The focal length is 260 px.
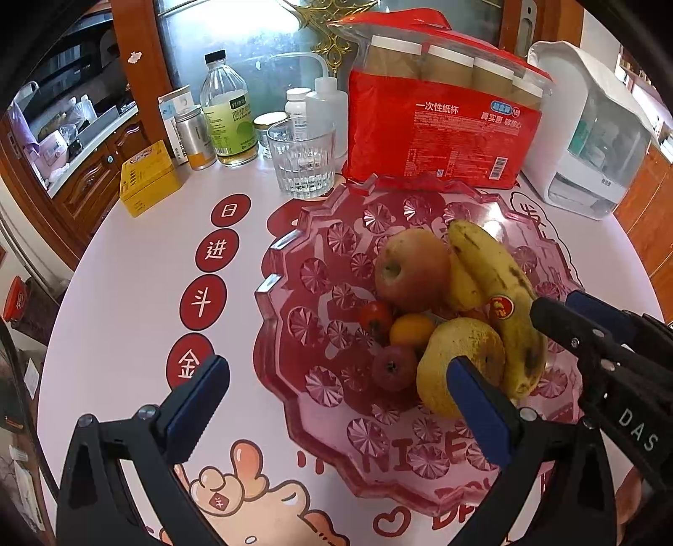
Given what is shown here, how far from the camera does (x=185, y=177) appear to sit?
0.368m

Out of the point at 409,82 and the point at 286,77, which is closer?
the point at 409,82

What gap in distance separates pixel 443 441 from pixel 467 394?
0.271 ft

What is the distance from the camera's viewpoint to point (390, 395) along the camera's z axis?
6.75 inches

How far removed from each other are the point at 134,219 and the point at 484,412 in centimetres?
47.8

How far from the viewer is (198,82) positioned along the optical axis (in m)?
0.315

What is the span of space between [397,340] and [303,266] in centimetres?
8.7

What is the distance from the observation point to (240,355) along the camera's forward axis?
20.8cm

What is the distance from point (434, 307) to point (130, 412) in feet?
0.988

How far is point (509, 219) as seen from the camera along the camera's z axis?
0.211 m

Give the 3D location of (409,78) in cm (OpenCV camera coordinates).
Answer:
(7.6, -21.1, 19.3)

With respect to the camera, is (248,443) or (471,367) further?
(248,443)

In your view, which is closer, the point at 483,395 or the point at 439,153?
the point at 483,395

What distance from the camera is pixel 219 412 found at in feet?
0.593

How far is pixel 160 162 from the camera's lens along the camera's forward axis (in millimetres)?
322

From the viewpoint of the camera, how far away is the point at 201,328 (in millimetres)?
222

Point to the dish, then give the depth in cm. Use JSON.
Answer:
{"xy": [295, 248], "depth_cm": 18.6}

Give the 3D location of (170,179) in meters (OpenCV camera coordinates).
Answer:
(-0.261, -0.168, 0.327)
